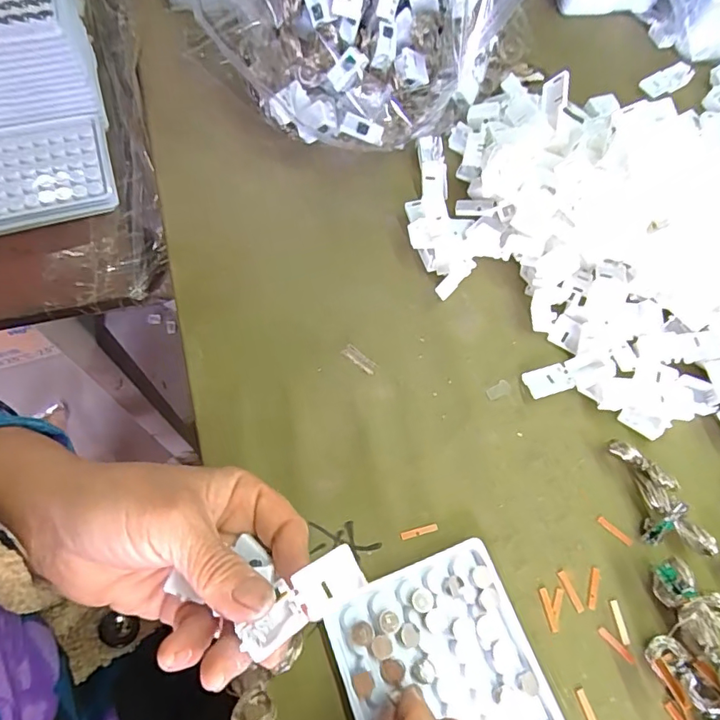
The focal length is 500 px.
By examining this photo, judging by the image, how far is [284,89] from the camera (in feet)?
1.14

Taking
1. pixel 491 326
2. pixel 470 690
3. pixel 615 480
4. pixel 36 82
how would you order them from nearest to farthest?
pixel 470 690
pixel 615 480
pixel 491 326
pixel 36 82

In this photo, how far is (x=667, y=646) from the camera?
0.26 m

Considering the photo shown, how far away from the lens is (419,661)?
0.819ft

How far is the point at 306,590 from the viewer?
0.670 feet

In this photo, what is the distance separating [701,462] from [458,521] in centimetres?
16.3

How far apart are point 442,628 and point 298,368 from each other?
16.7 cm

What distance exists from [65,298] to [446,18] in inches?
13.25

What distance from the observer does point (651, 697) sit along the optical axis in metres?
0.26

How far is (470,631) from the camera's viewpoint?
25.8cm

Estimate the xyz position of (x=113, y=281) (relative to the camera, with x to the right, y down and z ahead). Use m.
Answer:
(-0.186, -0.060, 0.375)

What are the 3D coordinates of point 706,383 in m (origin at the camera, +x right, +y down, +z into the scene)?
(0.224, 0.015, 0.320)

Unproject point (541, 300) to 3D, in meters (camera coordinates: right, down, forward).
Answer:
(0.122, -0.040, 0.334)

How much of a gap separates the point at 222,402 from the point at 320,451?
0.217ft

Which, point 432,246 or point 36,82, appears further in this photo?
point 36,82

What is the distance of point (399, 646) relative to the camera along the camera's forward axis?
25.1cm

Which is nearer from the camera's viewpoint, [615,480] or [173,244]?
[615,480]

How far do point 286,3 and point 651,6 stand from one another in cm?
38.8

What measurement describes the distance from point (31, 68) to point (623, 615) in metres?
0.54

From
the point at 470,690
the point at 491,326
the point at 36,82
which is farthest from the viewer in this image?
the point at 36,82

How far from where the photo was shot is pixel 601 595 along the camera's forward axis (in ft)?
0.90

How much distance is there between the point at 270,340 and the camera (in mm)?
320

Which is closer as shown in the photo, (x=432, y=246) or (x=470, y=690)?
(x=470, y=690)
